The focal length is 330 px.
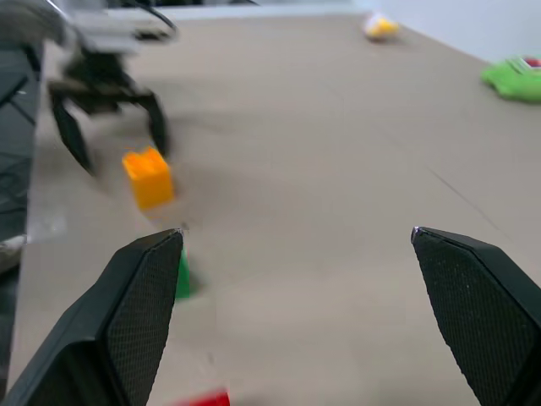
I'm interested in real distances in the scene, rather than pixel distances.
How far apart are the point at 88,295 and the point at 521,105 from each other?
642mm

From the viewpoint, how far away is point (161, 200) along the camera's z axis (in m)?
0.286

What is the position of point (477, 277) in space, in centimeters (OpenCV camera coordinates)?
(4.5, 1.6, 7.1)

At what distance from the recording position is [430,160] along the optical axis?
0.375m

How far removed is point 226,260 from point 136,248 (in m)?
0.175

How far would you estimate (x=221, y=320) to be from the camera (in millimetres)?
213

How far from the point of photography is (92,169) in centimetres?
31.3

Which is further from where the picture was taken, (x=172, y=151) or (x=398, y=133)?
(x=398, y=133)

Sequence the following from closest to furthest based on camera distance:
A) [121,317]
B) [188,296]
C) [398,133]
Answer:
[121,317] < [188,296] < [398,133]

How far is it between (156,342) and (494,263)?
0.251ft

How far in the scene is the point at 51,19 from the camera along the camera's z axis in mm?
285

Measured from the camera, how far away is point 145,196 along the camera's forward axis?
274 millimetres

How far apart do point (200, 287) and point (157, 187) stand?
0.095 meters

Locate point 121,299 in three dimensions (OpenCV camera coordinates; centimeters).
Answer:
(-2.7, 1.8, 6.1)

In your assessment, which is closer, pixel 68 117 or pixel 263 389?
pixel 263 389

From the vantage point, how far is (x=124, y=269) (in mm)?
69

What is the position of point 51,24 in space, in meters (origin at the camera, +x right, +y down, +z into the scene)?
(-0.188, -0.155, 0.289)

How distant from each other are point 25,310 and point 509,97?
26.40 inches

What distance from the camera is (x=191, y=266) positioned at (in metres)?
0.242

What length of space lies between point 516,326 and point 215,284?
19.3cm

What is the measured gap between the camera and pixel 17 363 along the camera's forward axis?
18.5cm

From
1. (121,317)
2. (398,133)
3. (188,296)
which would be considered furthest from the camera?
(398,133)
